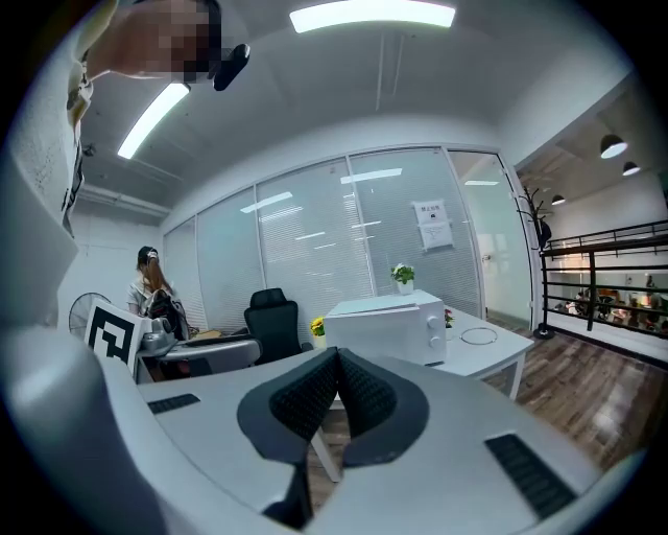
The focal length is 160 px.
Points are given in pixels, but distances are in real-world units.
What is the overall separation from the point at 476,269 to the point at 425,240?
65.8 cm

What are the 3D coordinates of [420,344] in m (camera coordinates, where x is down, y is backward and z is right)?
(0.280, -0.523, 0.321)

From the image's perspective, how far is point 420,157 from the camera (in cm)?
142.1

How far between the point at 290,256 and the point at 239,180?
4.374ft

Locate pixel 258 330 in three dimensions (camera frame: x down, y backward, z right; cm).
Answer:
(60.0, -142.0, -76.5)

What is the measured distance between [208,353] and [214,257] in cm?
224.3

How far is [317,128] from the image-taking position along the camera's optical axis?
1596 mm

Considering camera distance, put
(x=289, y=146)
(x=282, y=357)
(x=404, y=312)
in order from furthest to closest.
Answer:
(x=289, y=146) → (x=282, y=357) → (x=404, y=312)

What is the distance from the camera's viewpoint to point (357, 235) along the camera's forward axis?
1514 millimetres

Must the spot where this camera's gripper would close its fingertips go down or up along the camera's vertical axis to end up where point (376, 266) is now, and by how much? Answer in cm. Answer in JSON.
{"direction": "up", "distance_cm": 8.5}

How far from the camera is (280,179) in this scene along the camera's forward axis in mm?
1658

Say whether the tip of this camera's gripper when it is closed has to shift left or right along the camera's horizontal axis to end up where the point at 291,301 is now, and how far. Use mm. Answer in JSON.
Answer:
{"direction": "left", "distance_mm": 433}

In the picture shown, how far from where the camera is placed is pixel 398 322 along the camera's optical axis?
1.774ft

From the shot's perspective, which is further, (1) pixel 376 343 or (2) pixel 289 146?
(2) pixel 289 146

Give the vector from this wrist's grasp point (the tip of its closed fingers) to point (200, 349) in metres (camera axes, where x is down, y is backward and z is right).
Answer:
(0.026, -0.012, -0.126)

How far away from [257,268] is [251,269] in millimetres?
91

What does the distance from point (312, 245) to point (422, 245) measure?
109.4 cm

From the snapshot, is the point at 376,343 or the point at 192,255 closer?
the point at 376,343

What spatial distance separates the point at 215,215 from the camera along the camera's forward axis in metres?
1.796

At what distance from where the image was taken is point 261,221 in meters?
1.677

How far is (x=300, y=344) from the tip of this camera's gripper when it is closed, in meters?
1.657

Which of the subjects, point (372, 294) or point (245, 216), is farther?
point (245, 216)

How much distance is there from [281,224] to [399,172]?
139.2 centimetres

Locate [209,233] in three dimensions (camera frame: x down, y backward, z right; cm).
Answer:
(-50.9, -181.1, -174.3)

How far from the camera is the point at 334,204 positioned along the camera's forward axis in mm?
1554

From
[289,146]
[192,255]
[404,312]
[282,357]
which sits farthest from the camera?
[192,255]

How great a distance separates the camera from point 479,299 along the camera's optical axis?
4.293 feet
